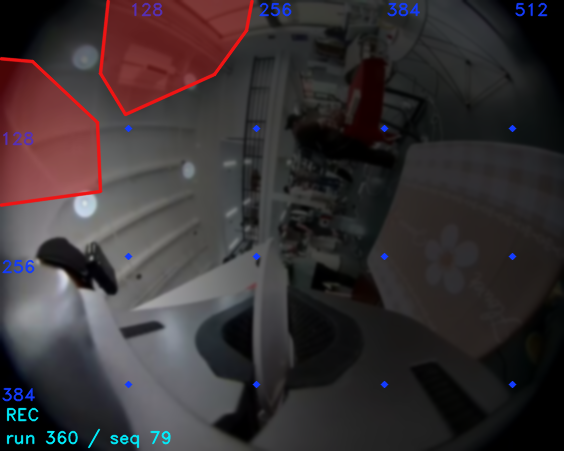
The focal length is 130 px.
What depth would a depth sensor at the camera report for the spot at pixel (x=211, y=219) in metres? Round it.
Approx. 6.4 metres.
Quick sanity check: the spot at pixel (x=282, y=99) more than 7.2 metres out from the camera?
No.
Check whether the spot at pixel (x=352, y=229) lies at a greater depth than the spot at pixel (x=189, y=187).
No.
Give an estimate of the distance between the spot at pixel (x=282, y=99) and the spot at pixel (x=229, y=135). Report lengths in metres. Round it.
Approx. 2.5 metres.
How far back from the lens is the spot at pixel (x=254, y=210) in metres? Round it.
Approx. 5.8 metres.
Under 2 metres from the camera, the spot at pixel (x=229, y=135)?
No.
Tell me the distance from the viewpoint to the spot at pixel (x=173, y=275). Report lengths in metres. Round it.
Approx. 5.0 metres.
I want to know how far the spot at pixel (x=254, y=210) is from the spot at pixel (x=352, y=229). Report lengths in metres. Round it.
Approx. 4.3 metres.
